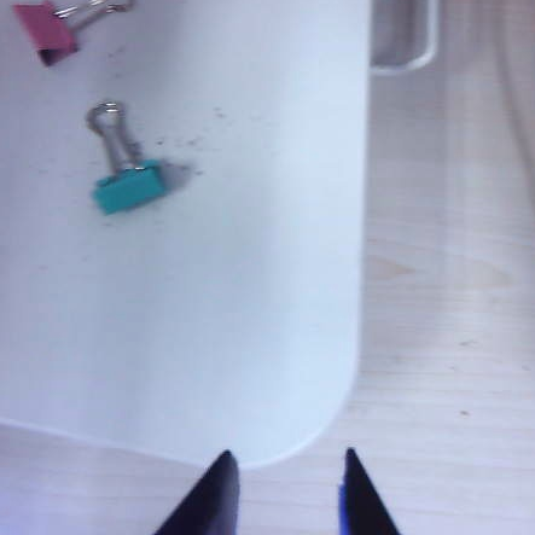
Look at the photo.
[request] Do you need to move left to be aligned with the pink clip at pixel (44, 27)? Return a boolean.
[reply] True
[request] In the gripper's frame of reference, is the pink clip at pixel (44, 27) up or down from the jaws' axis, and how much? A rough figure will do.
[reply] 37 mm up
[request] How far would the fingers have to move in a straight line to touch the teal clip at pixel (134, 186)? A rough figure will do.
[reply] About 155 mm
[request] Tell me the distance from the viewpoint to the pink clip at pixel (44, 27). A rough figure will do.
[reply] About 235 mm
